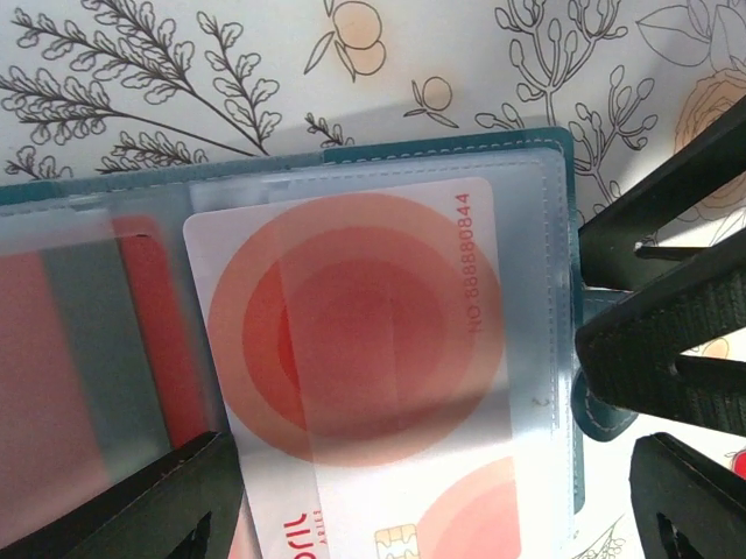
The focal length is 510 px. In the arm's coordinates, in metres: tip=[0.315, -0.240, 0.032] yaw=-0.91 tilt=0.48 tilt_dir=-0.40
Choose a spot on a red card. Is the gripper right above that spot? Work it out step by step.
Red card: at (2, 373)
Going straight down, the gripper lands at: (423, 442)
Error right in the picture ≈ -0.066 m
Error up in the picture ≈ 0.024 m
Picture right, in the arm's axes = (cos(yaw), sin(yaw)) = (cos(-0.91), sin(-0.91)) = (0.614, -0.790)
Picture up, in the arm's axes = (-sin(yaw), cos(yaw)) = (0.790, 0.614)
Move = error right · picture right + error up · picture up = -0.066 · (0.614, -0.790) + 0.024 · (0.790, 0.614) = (-0.022, 0.067) m
Goal = tip + move = (0.315, -0.240) + (-0.022, 0.067) = (0.293, -0.173) m
Distance to move = √((-0.022)² + 0.067²) = 0.071 m
Lined up (within 0.02 m)? 0.071 ≥ 0.02, so no
